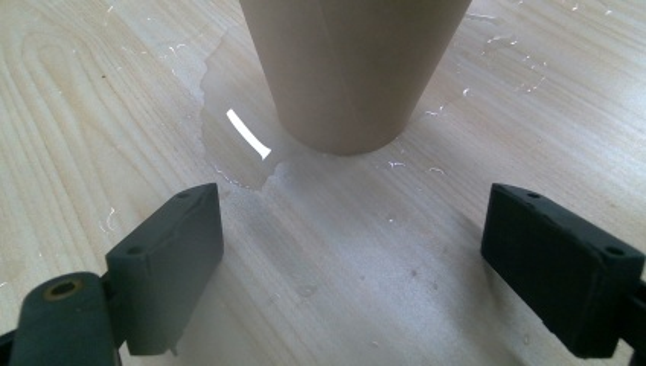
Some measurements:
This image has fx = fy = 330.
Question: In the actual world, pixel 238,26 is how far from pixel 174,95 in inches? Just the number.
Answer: 1.9

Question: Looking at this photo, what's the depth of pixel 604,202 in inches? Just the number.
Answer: 4.3

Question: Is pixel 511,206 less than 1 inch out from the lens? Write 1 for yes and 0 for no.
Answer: 0

